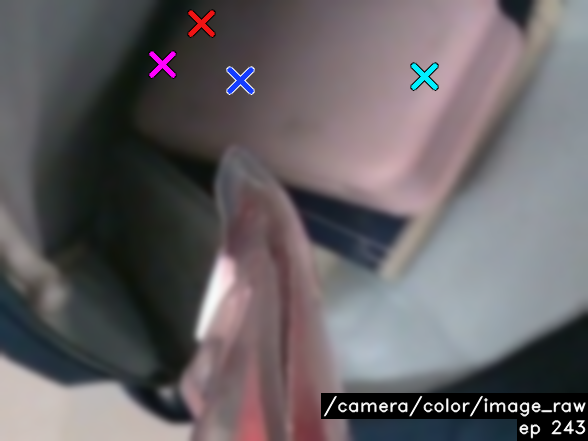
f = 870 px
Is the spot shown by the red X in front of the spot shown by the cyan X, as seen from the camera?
nope

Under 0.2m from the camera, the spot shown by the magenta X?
nope

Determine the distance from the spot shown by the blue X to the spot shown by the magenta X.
~0.066m

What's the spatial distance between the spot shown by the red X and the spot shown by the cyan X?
~0.141m

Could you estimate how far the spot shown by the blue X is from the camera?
~0.379m

